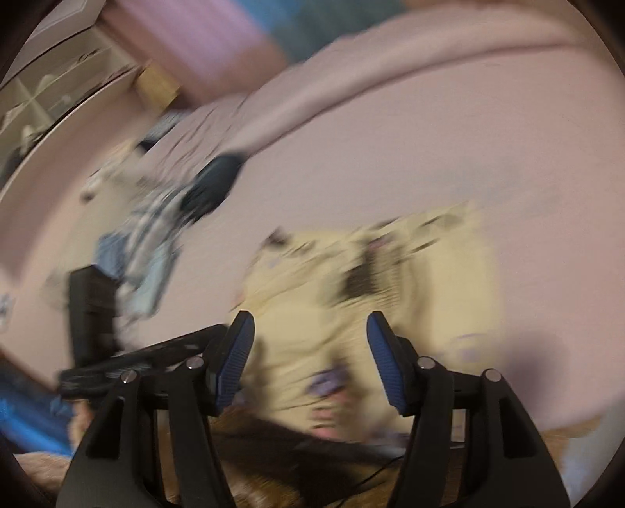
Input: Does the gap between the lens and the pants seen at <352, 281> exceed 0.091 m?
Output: Yes.
